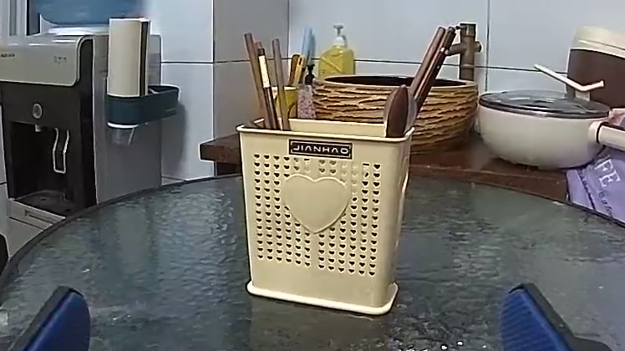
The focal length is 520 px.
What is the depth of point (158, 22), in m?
1.26
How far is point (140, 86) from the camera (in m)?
1.07
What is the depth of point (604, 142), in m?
0.83
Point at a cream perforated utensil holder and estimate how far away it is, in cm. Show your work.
Location: (323, 185)
Opposite edges: (245, 206), (400, 221)
Size in pixels = √((400 - 245)² + (221 - 206)²) = 156 px
Physical size ≈ 13.5 cm
Distance from the camera = focal length · physical size / size in pixels = 520 · 13.5 / 156 = 45.0 cm
